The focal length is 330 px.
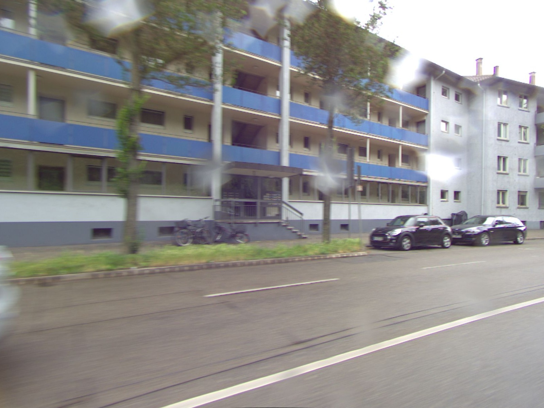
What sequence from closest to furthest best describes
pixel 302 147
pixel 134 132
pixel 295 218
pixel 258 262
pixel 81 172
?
pixel 134 132, pixel 258 262, pixel 81 172, pixel 295 218, pixel 302 147

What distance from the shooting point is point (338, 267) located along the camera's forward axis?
8.75m

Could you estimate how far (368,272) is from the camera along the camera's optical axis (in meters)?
7.94

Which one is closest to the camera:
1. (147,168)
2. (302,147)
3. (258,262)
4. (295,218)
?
(258,262)

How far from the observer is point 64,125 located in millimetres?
12028

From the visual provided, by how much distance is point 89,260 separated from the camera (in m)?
8.15

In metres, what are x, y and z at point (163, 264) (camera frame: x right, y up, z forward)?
(-2.77, -1.49, 8.59)

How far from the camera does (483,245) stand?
47.2 feet

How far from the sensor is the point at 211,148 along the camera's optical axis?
15.3m

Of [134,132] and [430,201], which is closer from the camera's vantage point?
[134,132]

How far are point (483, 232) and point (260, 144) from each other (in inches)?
476

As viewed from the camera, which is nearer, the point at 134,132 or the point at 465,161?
the point at 134,132

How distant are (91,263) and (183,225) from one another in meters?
4.97

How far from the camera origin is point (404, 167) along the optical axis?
2364cm

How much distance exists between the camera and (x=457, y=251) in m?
12.3

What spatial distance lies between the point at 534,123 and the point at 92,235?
119 ft

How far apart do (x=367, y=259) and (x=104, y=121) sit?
38.2ft

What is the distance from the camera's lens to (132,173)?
890 centimetres

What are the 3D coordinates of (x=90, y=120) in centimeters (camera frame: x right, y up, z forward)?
(-734, 325, 1366)

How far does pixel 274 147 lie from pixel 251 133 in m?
1.65

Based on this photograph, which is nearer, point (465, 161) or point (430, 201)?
point (430, 201)

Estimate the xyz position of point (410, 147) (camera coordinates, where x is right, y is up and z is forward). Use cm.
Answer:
(1061, 417, 2564)

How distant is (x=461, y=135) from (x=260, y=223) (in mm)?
22161
